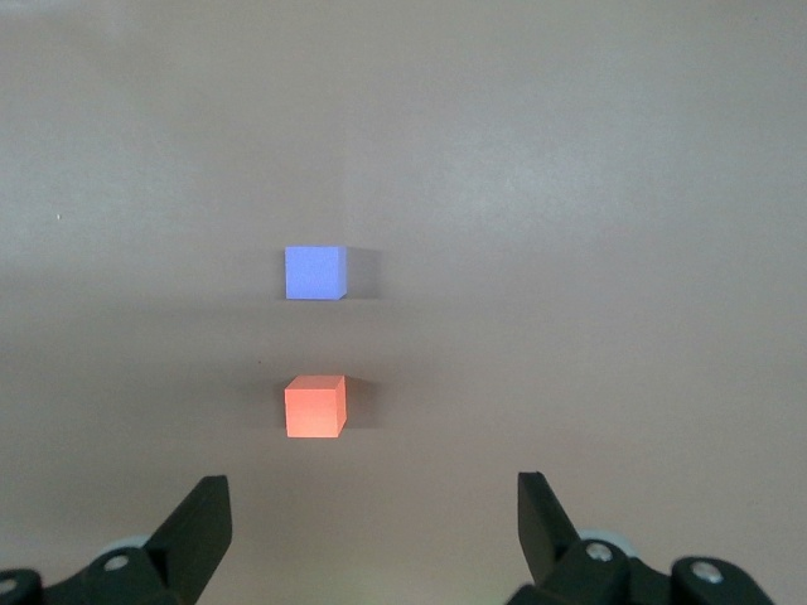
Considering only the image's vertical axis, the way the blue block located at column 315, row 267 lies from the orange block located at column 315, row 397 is up.
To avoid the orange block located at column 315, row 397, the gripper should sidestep right.
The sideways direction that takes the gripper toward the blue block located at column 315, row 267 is left.
